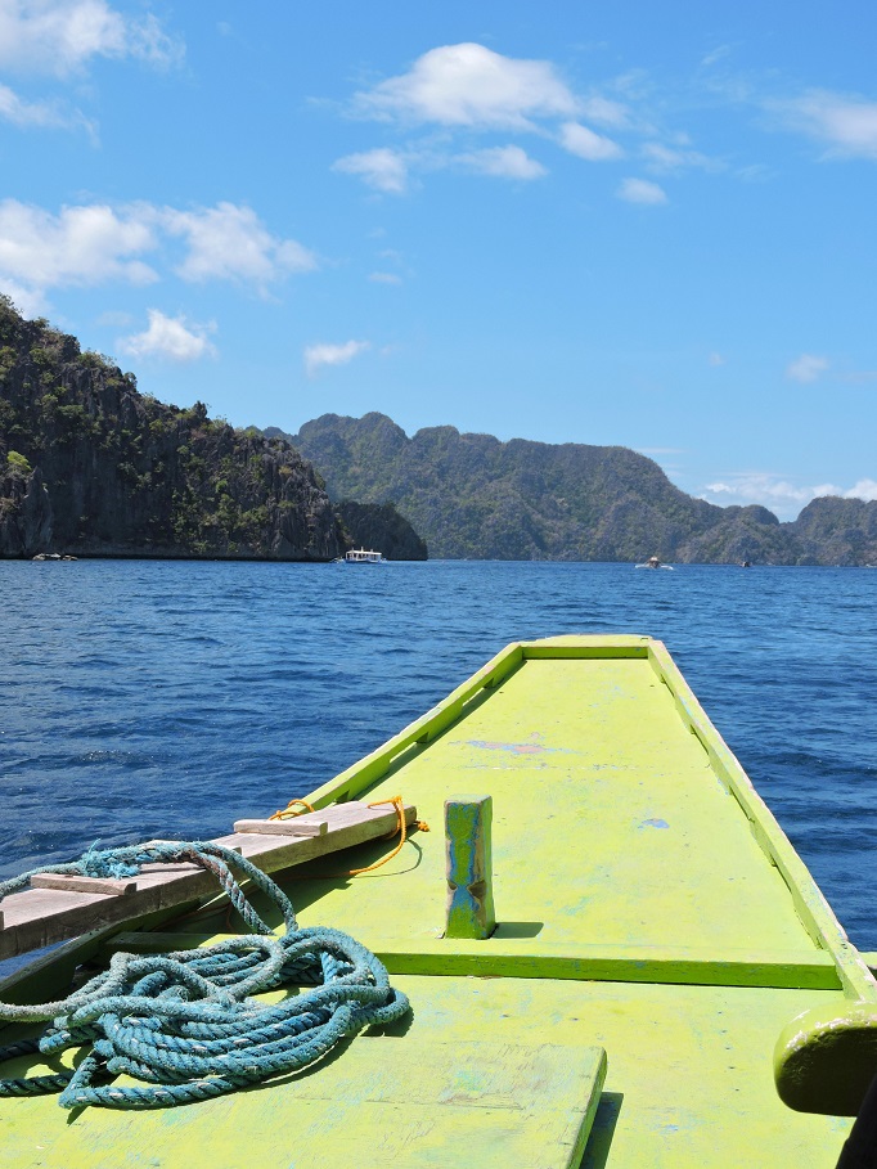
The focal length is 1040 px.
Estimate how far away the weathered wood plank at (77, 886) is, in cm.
329.3
